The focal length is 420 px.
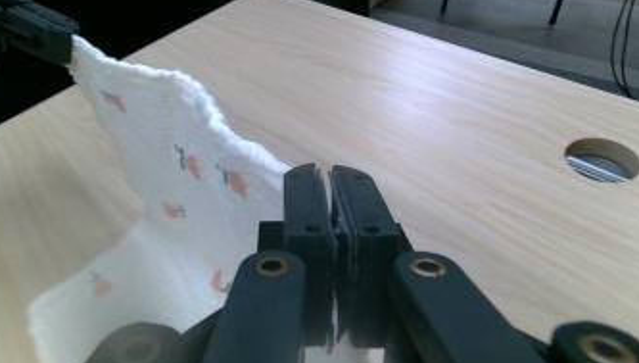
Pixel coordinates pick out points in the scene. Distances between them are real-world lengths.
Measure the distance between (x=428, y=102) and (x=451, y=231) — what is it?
0.506 ft

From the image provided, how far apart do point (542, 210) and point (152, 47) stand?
541mm

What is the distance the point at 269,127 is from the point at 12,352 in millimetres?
283

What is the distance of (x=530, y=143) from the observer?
1.186ft

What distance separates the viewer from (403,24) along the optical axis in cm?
176.5

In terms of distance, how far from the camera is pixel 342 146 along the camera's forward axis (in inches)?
15.34

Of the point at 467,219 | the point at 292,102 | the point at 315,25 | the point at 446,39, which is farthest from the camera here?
the point at 446,39

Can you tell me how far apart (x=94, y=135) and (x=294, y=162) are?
0.25 metres

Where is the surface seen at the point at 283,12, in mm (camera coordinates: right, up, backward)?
(-54, 246, -599)

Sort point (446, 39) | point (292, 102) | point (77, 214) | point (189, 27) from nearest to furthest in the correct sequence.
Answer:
point (77, 214)
point (292, 102)
point (189, 27)
point (446, 39)

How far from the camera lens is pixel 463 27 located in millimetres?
1672

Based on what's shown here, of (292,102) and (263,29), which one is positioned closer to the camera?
(292,102)

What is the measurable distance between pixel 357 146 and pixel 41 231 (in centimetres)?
30.3

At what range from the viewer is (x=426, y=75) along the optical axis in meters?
0.45

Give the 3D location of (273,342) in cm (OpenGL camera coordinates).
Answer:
(-0.6, -2.0, -5.2)

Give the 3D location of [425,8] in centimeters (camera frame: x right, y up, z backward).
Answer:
(45.2, 74.7, -182.2)

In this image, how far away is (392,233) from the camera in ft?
0.26

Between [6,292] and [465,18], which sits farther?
[465,18]

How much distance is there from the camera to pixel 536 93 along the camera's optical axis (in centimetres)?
40.4

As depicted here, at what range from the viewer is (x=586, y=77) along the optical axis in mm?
1356

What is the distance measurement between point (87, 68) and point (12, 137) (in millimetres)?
332

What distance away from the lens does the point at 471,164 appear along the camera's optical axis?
0.35 metres
